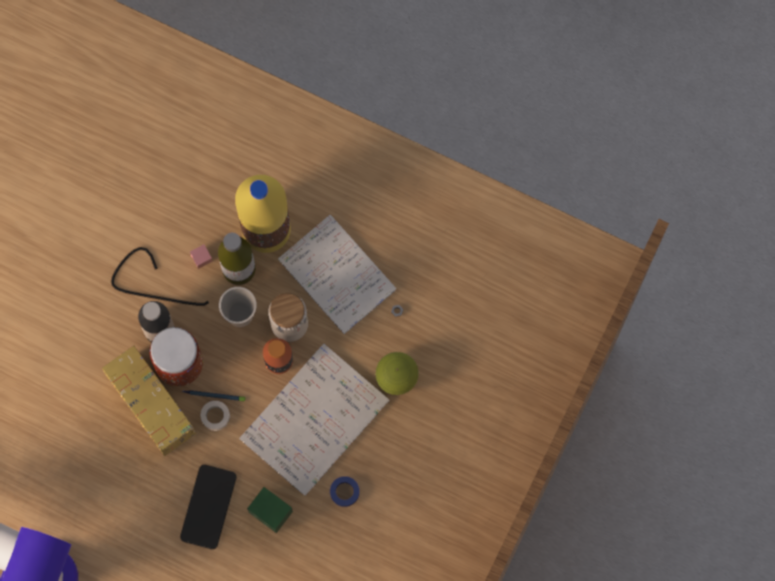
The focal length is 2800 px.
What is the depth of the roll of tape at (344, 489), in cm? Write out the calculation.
Physical size ~ 5.3 cm
Opposite edges: (344, 476), (344, 506)
Apparent size = 506 - 476 = 30 px
Distance = focal length * physical size / apparent size = 2800 * 5.3 / 30 = 494.7 cm
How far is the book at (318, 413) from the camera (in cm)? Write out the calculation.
Physical size ~ 22.4 cm
Opposite edges: (272, 466), (355, 372)
Apparent size = sqrt((355 - 272)**2 + (466 - 372)**2) = 125 px
Distance = focal length * physical size / apparent size = 2800 * 22.4 / 125 = 501.8 cm
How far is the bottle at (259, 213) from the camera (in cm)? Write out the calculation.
Physical size ~ 8.5 cm
Opposite edges: (238, 218), (287, 208)
Apparent size = sqrt((287 - 238)**2 + (218 - 208)**2) = 50 px
Distance = focal length * physical size / apparent size = 2800 * 8.5 / 50 = 476.0 cm
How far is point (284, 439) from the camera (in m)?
4.97
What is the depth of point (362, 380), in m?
4.99
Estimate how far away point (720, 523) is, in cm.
587.3
